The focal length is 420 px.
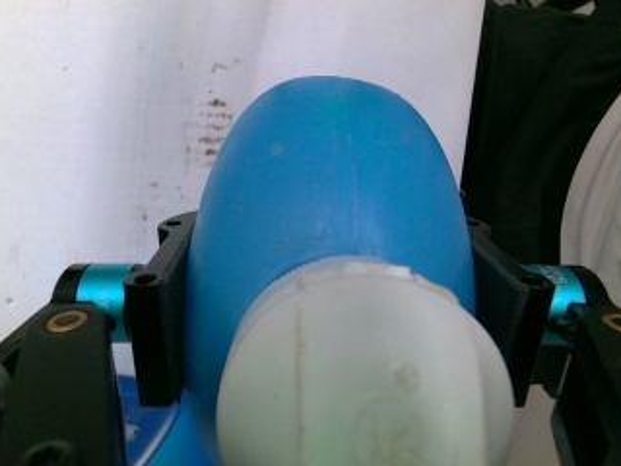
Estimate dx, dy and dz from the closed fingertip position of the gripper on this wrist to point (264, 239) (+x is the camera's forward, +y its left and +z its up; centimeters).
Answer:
(-3.7, 1.0, 0.6)

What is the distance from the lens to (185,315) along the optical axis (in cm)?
8.5

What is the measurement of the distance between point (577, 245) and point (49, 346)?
0.465 m

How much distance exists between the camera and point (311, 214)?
0.252ft

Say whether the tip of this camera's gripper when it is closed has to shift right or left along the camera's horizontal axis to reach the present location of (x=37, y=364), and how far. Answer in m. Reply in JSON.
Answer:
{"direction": "left", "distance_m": 0.042}

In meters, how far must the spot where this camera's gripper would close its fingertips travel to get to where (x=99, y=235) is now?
0.330

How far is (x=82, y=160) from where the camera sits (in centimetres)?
37.2

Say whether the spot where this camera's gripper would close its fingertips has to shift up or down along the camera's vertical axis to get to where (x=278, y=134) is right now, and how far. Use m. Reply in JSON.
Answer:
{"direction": "up", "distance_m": 0.027}

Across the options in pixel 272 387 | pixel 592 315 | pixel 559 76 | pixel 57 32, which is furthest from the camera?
pixel 559 76

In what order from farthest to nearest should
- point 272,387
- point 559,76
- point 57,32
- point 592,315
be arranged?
point 559,76 → point 57,32 → point 592,315 → point 272,387

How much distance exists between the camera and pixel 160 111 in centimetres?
37.8

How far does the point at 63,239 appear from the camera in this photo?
0.374m

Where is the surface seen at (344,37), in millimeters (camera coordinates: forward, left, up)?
(396, -31, 182)

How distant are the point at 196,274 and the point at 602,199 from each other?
432mm

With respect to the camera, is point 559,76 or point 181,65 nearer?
point 181,65

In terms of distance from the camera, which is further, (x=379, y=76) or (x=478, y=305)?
(x=379, y=76)

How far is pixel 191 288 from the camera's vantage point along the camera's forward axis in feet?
0.276

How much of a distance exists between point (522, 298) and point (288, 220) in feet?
0.147

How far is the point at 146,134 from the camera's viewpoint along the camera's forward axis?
14.89 inches

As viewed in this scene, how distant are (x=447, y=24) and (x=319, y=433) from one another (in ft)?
1.443

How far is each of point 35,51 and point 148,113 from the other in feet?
0.375

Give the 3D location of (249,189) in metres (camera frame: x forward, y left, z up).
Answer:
(0.082, 0.012, 0.009)

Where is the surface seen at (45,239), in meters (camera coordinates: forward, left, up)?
(0.372, 0.245, -0.006)

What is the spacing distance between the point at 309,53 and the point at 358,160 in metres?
0.346

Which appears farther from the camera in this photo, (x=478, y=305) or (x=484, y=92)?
(x=484, y=92)

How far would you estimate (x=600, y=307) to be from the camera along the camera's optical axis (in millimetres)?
79

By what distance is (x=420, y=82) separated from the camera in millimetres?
408
